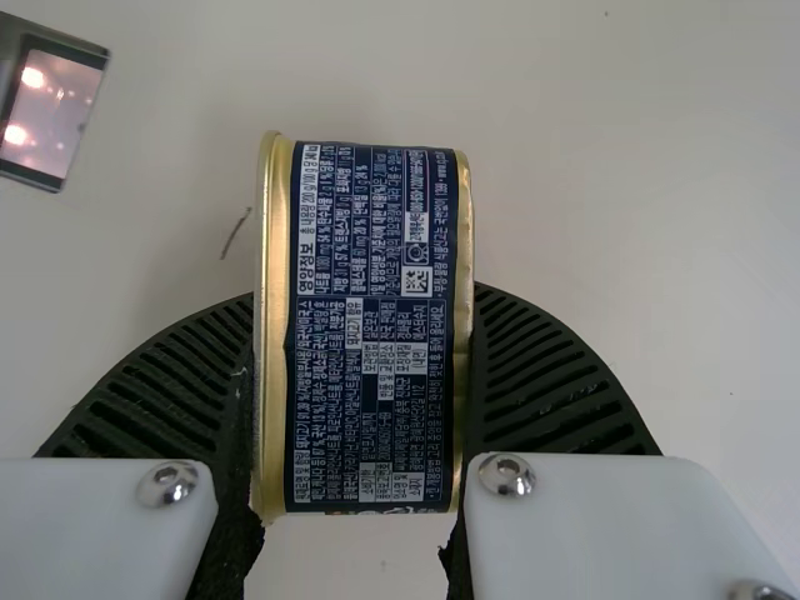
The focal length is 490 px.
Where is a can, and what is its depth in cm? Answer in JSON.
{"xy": [365, 300], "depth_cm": 10.6}
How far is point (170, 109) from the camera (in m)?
0.207
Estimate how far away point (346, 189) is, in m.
0.107
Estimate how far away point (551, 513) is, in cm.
6.2
